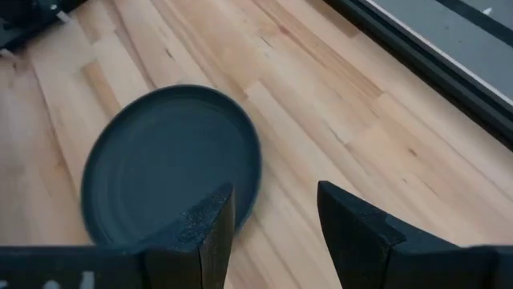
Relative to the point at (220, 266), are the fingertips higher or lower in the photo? Higher
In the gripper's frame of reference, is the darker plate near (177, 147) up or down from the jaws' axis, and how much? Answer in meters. 0.049 m down
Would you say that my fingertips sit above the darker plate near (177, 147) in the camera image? No
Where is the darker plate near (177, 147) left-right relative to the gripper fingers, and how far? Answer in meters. 0.098 m left
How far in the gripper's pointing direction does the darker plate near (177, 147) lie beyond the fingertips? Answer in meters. Roughly 0.180 m
